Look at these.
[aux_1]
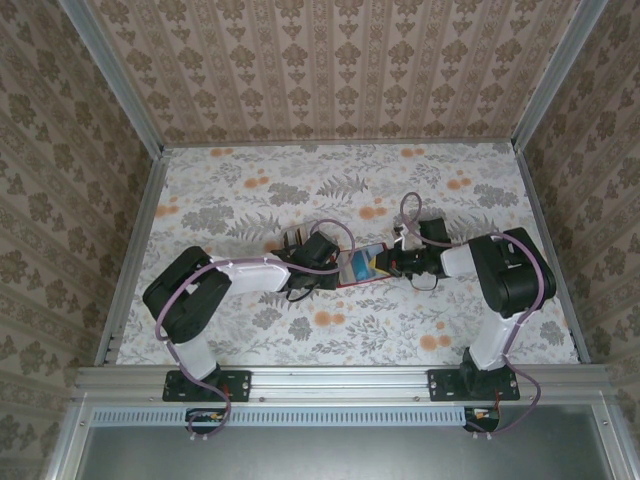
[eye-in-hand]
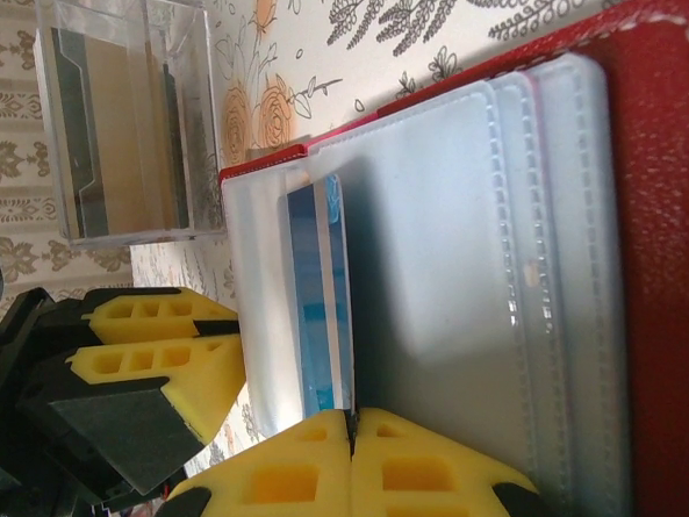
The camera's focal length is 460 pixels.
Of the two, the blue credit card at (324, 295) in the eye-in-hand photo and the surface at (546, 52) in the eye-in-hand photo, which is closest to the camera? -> Of the blue credit card at (324, 295) in the eye-in-hand photo and the surface at (546, 52) in the eye-in-hand photo, nearest the camera position is the surface at (546, 52) in the eye-in-hand photo.
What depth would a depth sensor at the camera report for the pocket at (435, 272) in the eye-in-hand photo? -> The camera's distance to the pocket at (435, 272) in the eye-in-hand photo comes out to 85 millimeters.
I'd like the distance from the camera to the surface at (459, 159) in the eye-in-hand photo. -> Looking through the camera, the surface at (459, 159) in the eye-in-hand photo is about 76 millimeters away.
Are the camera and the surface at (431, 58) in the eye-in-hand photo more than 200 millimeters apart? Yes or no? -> No
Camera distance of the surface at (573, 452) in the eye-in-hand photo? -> Along the camera's viewing axis, the surface at (573, 452) in the eye-in-hand photo is 65 millimeters out.
